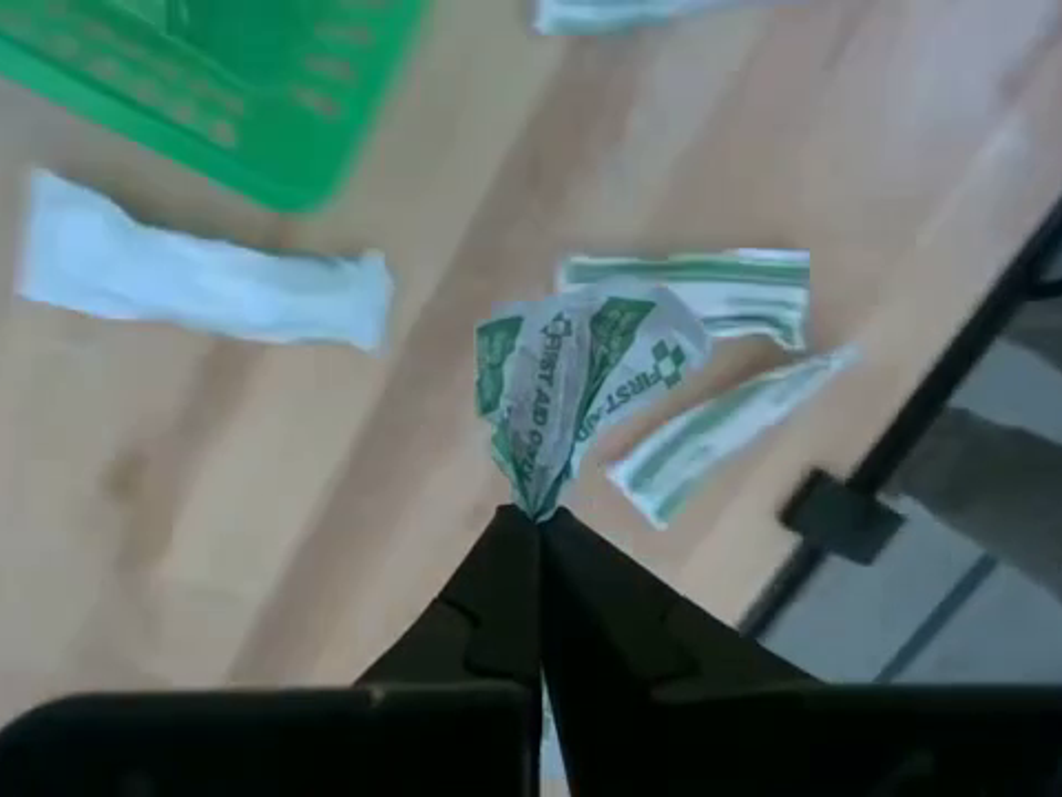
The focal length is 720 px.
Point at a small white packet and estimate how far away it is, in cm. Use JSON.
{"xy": [118, 268], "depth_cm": 16.8}
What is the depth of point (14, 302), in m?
0.168
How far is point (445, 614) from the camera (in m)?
0.071
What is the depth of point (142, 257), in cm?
16.8
